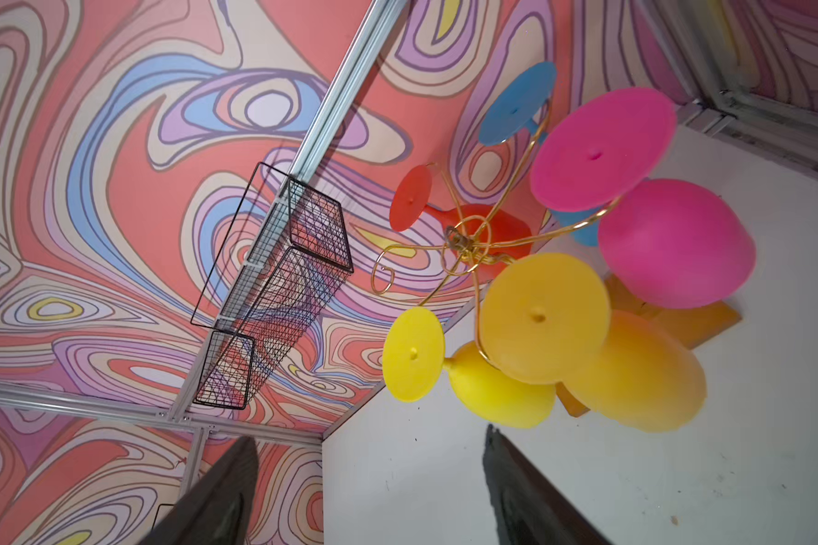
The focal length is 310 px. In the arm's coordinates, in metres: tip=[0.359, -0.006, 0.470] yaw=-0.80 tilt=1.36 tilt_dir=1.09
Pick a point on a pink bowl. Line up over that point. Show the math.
Pink bowl: pixel (679, 252)
Spot straight below the gripper: (769, 527)
Gap right in the image ≈ 0.086 m, ignoring height (the point only appears left of the landing spot because of the viewpoint)
Gap up in the image ≈ 0.126 m
Image right, in the arm's axes = (cos(yaw), sin(yaw)) = (cos(-0.80), sin(-0.80)) = (0.697, -0.717)
Image up, in the arm's axes = (-sin(yaw), cos(yaw)) = (0.717, 0.697)
Move = gap right × image right + gap up × image up = 0.086 × (0.697, -0.717) + 0.126 × (0.717, 0.697) = (0.150, 0.026) m
Goal = tip + move = (0.359, -0.006) + (0.150, 0.026) = (0.509, 0.020) m
Length of the move = √(0.150² + 0.026²) = 0.152 m
Lined up already (within 0.02 m)? 0.152 ≥ 0.02, so no
